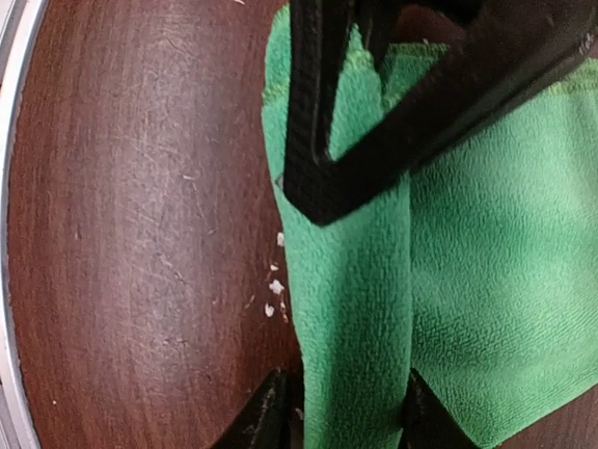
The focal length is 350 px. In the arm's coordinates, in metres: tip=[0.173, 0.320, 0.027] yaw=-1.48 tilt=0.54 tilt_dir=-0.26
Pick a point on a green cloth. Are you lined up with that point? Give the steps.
Green cloth: at (504, 274)
Where the gripper would land: (343, 386)
Gap right in the picture ≈ 0.059 m
Gap up in the picture ≈ 0.029 m
Picture right, in the arm's axes = (cos(yaw), sin(yaw)) = (cos(-1.48), sin(-1.48)) = (0.091, -0.996)
Picture up, in the arm's axes = (-sin(yaw), cos(yaw)) = (0.996, 0.091)
Move = gap right · picture right + gap up · picture up = 0.059 · (0.091, -0.996) + 0.029 · (0.996, 0.091) = (0.034, -0.056) m
Goal = tip + move = (0.173, 0.320) + (0.034, -0.056) = (0.207, 0.264) m
Length of the move = √(0.034² + (-0.056)²) = 0.066 m
Lined up (within 0.02 m)? 0.066 ≥ 0.02, so no
